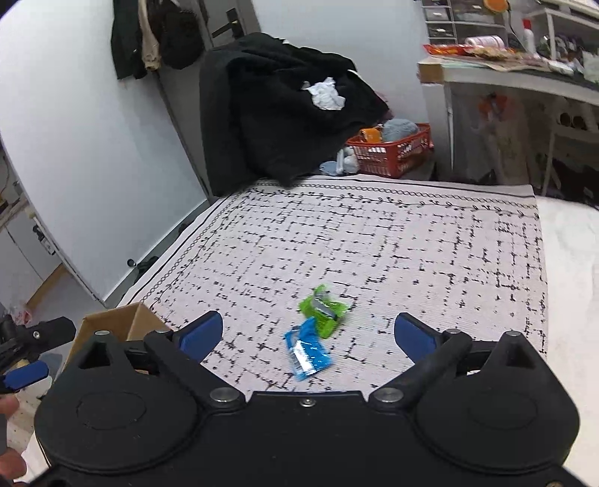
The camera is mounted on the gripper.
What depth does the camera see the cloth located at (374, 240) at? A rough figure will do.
42 centimeters
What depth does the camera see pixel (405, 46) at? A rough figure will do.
67 centimeters
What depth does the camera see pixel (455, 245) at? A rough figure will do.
35 centimeters
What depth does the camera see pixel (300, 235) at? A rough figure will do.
48 centimeters
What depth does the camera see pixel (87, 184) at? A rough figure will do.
104 centimeters
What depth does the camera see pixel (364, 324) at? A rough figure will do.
31 centimeters
